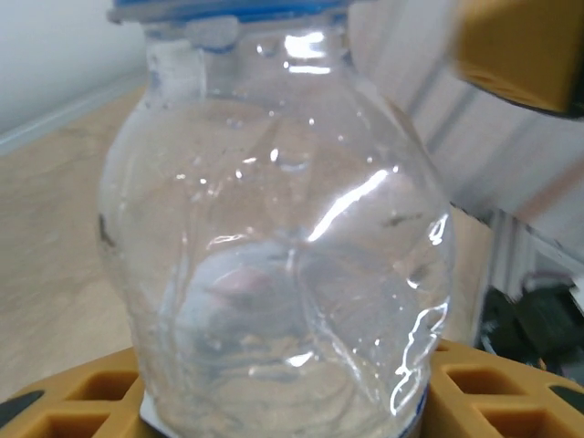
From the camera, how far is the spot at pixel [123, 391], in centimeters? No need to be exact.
7 cm from the camera.
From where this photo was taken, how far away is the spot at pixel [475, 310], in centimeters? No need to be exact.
I'd estimate 55 cm.
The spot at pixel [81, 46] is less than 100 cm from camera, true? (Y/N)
Y
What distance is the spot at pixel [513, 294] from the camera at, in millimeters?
It's about 587 mm away.
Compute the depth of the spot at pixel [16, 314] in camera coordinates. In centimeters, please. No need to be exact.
Its depth is about 39 cm.
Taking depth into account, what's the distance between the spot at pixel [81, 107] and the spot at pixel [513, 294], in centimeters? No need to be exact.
Around 79 cm, point to point.
